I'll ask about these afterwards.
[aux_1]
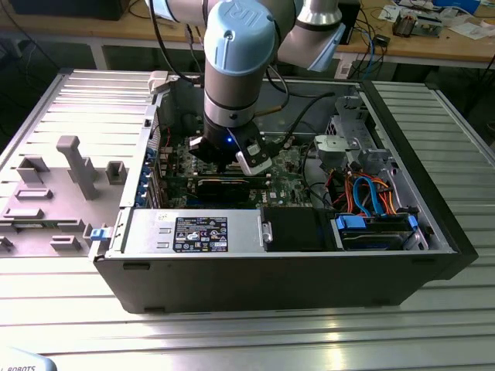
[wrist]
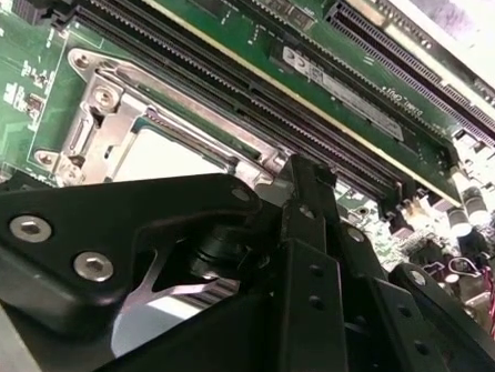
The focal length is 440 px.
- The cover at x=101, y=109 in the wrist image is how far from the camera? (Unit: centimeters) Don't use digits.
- seventeen centimetres
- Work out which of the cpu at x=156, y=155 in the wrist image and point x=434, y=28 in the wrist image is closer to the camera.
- point x=434, y=28 in the wrist image
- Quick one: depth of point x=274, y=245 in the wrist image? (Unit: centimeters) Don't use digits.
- eleven centimetres
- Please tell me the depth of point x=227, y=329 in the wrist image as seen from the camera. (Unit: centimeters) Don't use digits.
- eight centimetres
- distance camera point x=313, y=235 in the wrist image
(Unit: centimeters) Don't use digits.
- eleven centimetres
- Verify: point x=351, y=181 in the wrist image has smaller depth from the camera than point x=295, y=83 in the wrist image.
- no
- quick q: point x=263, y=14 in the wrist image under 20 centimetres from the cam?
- yes
